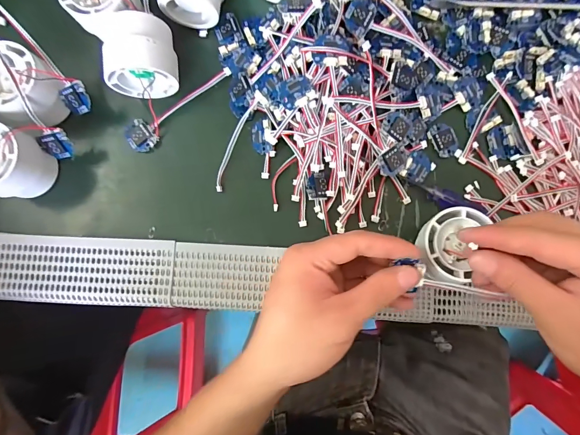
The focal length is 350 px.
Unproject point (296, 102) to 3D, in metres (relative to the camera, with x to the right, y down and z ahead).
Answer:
(0.006, -0.091, 0.278)

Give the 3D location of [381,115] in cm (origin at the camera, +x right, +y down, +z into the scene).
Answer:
(7.8, -8.6, 29.1)

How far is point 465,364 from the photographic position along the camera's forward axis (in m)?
0.438

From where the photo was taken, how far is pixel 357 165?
29.1cm

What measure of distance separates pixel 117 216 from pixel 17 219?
0.310 feet

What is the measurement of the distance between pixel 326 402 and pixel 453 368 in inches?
6.81

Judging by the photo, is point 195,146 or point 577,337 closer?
point 577,337

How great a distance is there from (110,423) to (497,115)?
0.723m

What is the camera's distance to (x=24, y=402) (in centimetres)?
44.8

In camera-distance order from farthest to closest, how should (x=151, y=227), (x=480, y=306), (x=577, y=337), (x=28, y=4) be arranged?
(x=28, y=4), (x=151, y=227), (x=480, y=306), (x=577, y=337)

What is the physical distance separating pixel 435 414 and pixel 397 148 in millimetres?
301

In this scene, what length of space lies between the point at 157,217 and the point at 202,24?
179mm

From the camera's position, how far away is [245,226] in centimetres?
30.9

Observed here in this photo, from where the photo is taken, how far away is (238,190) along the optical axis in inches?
12.43

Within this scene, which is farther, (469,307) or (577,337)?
(469,307)

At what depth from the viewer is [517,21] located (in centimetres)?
29.9

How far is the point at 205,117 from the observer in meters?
0.325

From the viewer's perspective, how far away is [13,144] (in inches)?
11.28

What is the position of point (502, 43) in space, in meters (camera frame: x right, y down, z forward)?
(0.188, -0.153, 0.297)

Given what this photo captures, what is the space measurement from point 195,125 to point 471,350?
1.423 ft

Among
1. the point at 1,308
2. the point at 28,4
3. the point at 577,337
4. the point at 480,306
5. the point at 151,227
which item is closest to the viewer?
the point at 577,337

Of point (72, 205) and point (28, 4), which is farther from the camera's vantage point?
point (28, 4)

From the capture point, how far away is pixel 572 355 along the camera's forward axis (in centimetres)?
18.5
